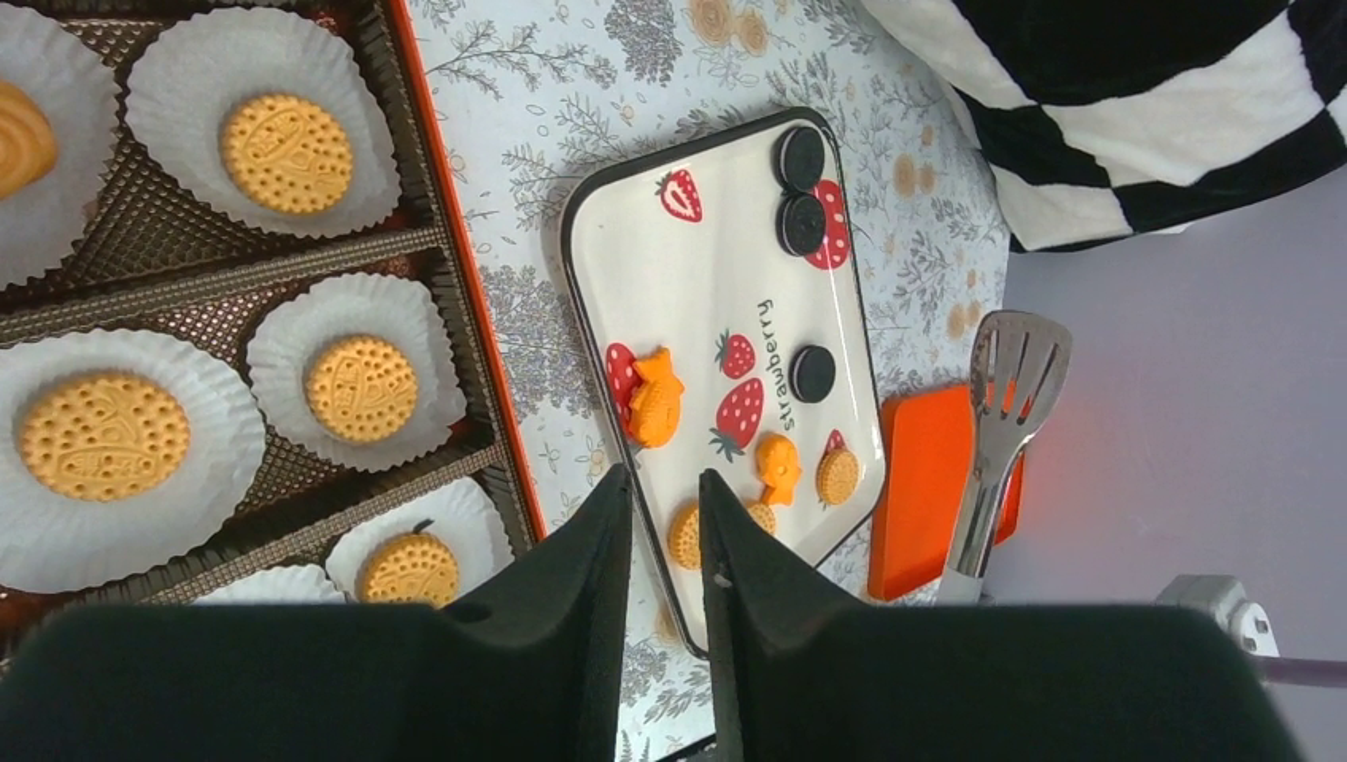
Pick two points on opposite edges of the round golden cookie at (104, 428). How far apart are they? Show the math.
True size ≈ 4.7 cm
Opposite edges: (104, 373), (104, 500)
Size in the image = 500 - 373 = 127 px
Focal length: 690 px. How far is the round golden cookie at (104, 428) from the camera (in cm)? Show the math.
Depth = focal length · true size / size in the image = 690 · 4.7 / 127 = 25.5 cm
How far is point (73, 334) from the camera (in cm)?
24.0
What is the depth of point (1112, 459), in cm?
78.3
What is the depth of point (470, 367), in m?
0.317
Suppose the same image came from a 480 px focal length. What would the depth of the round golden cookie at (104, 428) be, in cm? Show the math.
Depth = focal length · true size / size in the image = 480 · 4.7 / 127 = 17.8 cm
